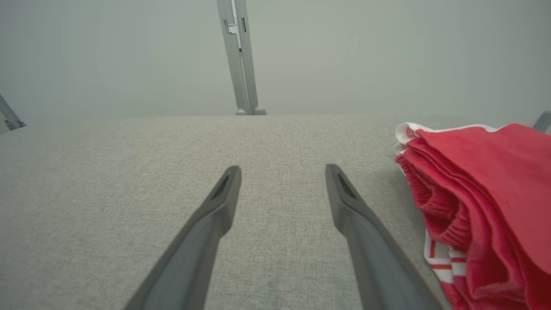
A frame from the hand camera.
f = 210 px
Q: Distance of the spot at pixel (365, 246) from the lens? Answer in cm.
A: 6.8 cm
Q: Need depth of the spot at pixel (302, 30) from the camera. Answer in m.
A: 0.578 m
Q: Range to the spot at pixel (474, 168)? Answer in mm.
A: 137 mm
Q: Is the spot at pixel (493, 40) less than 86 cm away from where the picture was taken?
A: yes
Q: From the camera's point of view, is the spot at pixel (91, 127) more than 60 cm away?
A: no
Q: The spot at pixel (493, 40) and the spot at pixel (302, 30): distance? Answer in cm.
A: 49.9 cm
